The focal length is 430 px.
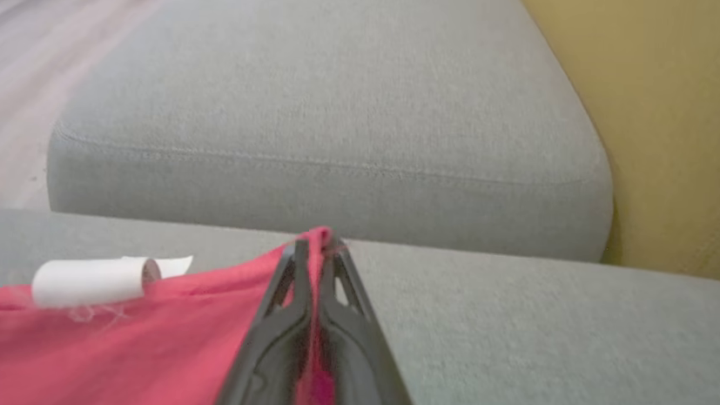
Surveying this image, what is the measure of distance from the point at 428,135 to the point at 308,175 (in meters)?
0.11

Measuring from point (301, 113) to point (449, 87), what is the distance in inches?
5.82

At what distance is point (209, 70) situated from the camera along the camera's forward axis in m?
0.42

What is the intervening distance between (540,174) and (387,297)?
21.6 centimetres

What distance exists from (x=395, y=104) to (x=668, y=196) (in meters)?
0.24

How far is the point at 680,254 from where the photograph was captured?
0.38 m

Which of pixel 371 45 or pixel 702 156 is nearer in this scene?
pixel 702 156

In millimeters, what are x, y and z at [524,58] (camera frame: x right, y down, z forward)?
(180, -159, 501)

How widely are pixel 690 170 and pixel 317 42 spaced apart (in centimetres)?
35.4

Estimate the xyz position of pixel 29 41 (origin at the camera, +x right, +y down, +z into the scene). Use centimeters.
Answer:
(-103.6, -51.1, 123.3)

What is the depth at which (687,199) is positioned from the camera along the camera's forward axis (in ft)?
1.21

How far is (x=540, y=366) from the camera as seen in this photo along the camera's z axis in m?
0.21

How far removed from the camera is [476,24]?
0.55m

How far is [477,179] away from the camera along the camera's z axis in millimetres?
374

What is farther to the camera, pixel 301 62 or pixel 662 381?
pixel 301 62

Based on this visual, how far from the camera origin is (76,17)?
1.37m

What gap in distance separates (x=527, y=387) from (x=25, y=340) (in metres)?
0.22

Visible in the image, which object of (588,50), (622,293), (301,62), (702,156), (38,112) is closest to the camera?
(622,293)

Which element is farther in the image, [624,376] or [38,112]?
[38,112]

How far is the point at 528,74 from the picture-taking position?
0.48 metres

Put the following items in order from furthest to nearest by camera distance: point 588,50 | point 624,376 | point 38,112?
point 38,112
point 588,50
point 624,376

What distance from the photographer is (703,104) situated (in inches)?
13.86

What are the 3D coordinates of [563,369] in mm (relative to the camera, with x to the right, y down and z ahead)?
(95, 78, 208)
